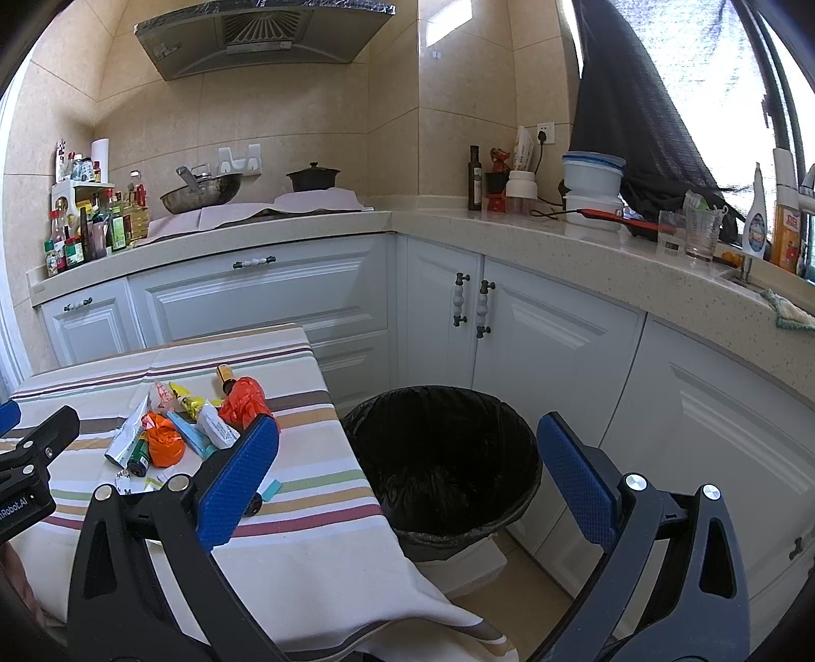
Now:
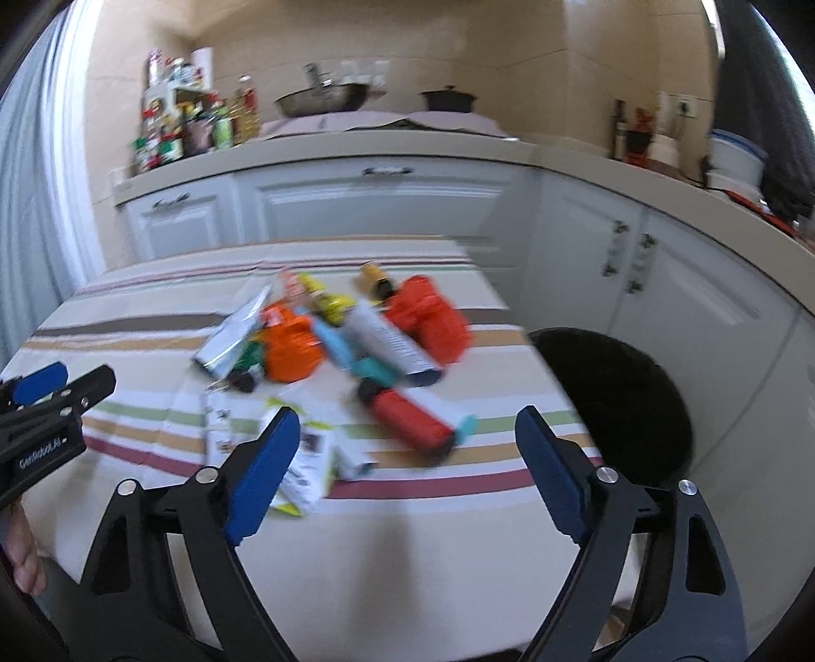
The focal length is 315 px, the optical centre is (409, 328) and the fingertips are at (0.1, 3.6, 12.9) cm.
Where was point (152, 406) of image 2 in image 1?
[83, 491]
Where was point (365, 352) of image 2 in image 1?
[209, 441]
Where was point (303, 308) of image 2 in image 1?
[172, 410]
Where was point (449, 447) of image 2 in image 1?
[258, 503]
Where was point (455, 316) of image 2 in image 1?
[262, 409]
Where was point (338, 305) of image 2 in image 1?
[195, 406]
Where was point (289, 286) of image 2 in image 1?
[161, 394]
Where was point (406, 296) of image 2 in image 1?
[233, 396]
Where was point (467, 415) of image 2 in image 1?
[273, 481]
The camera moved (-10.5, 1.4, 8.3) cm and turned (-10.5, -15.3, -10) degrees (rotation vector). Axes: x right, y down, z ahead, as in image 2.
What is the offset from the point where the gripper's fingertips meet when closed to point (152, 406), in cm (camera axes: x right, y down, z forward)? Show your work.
In image 1: (83, 491)
Lens distortion: too large to triangulate
Depth ~ 18.1 cm
Right of the camera ~ -20.3 cm
Down from the camera ~ 6.2 cm
Offset = (right, down, depth) - fingertips = (-20.3, 6.2, 18.1) - (0.1, 3.6, 12.9) = (-20.4, 2.6, 5.2) cm
Between the fingers? no
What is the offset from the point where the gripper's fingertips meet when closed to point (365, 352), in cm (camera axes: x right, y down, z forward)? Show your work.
In image 1: (209, 441)
Lens distortion: too large to triangulate
Depth ~ 24.1 cm
Right of the camera = (x - centre x) * depth / focal length = (365 - 409) * 24.1 / 315 = -3.4 cm
Down from the camera = (y - centre y) * depth / focal length = (352 - 328) * 24.1 / 315 = 1.8 cm
Offset = (right, down, depth) - fingertips = (-3.4, 1.8, 24.1) - (0.1, 3.6, 12.9) = (-3.5, -1.8, 11.2) cm
Between the fingers? no
